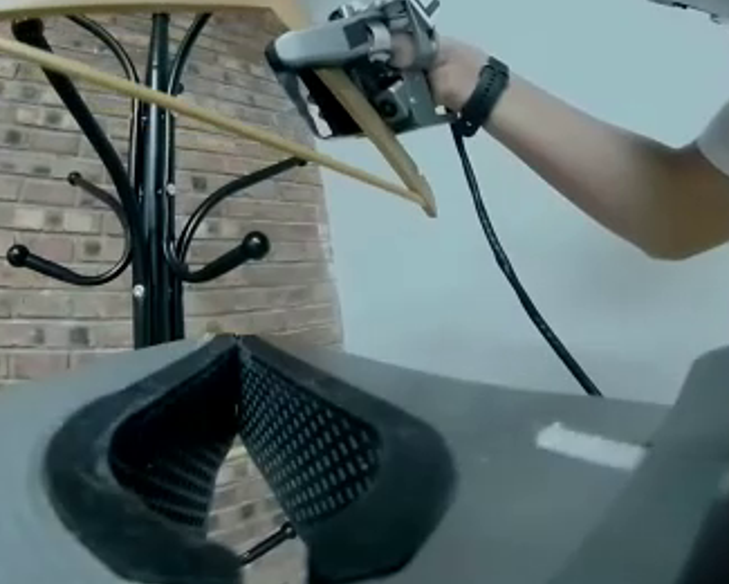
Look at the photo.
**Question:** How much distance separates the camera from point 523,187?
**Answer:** about 66.0 centimeters

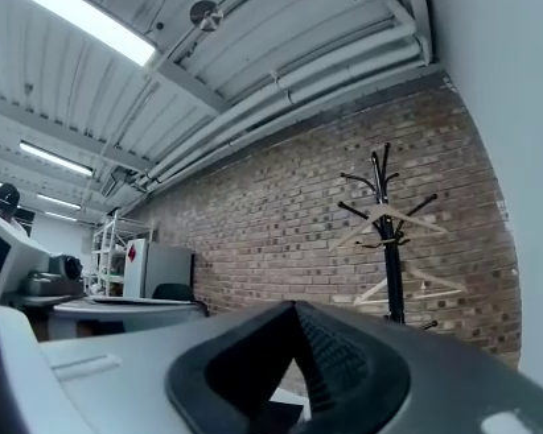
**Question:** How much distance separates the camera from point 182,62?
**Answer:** about 138.1 centimeters

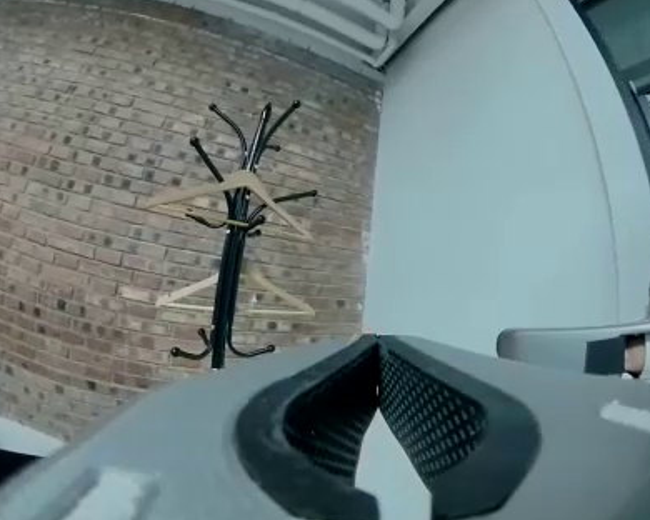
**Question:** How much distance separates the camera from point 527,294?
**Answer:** about 49.7 centimeters

